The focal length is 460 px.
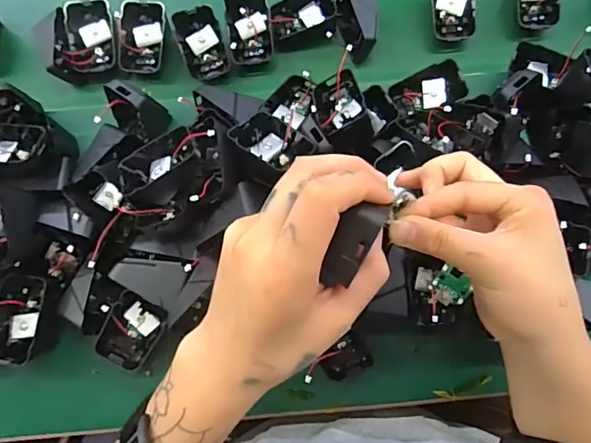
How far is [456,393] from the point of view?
1.312 feet

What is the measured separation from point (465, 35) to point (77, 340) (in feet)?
1.547

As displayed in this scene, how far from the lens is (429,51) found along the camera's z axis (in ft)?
1.544

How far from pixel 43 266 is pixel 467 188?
362 mm

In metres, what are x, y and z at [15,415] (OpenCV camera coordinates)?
(-0.234, 0.161, 0.425)

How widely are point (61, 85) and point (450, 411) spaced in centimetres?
51.8

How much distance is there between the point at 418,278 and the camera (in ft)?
1.353

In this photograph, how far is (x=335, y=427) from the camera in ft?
1.388

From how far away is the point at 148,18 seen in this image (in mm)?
463

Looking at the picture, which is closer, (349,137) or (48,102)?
(349,137)

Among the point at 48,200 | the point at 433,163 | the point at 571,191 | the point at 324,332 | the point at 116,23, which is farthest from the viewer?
the point at 116,23

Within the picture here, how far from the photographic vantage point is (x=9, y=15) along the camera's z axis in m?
0.512

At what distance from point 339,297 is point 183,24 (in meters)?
0.347

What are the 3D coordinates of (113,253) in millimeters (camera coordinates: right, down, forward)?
(-158, 26, 424)

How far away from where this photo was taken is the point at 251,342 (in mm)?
230

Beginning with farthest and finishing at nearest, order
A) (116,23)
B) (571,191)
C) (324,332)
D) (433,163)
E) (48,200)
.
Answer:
(116,23)
(48,200)
(571,191)
(433,163)
(324,332)

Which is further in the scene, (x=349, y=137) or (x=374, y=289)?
(x=349, y=137)

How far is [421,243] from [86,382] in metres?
0.330

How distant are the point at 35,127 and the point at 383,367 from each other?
36.4cm

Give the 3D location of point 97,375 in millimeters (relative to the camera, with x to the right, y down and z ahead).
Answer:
(-170, 132, 429)

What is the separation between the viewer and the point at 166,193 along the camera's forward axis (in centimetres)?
41.0

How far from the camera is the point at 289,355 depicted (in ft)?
0.768

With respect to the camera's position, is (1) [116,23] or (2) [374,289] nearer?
(2) [374,289]
